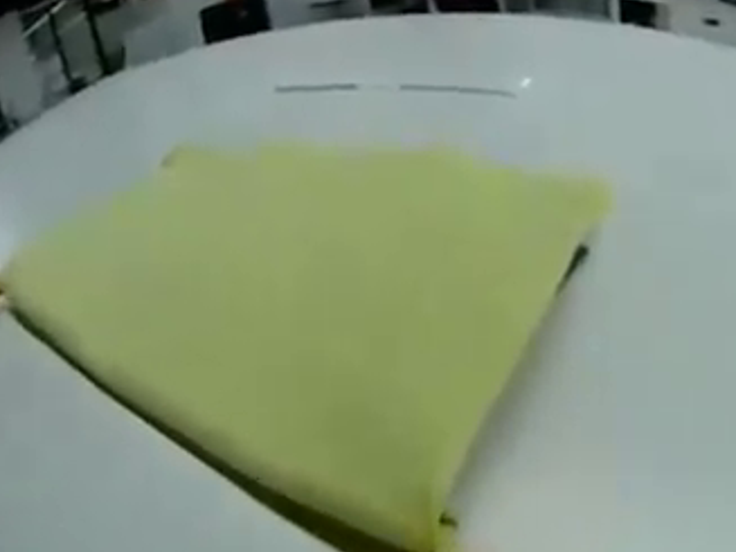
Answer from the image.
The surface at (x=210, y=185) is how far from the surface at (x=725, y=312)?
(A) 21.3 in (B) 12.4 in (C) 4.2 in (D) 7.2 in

B

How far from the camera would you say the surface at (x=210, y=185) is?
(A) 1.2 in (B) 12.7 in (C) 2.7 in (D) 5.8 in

B

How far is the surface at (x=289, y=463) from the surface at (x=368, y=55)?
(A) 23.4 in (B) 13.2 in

A

